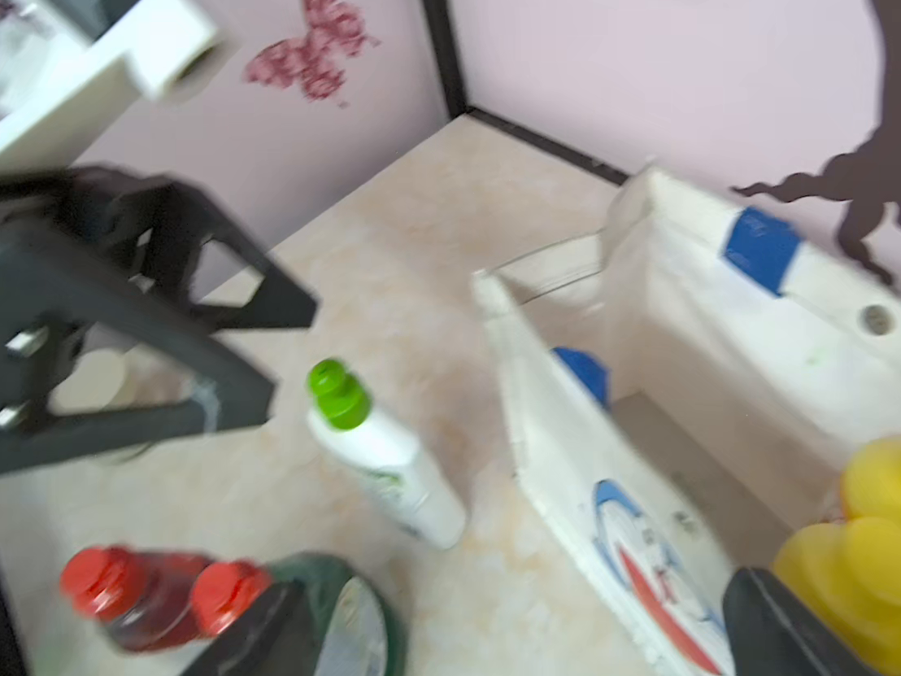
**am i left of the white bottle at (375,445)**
no

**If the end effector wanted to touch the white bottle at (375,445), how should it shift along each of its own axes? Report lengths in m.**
0.093 m left / 0.140 m down / 0.202 m forward

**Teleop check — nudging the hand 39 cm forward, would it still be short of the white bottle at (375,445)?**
no

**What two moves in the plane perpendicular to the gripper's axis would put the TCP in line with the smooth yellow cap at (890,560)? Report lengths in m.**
0.127 m right / 0.072 m down

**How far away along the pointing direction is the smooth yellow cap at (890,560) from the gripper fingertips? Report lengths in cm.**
6.9 cm

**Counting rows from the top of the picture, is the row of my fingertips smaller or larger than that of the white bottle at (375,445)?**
larger

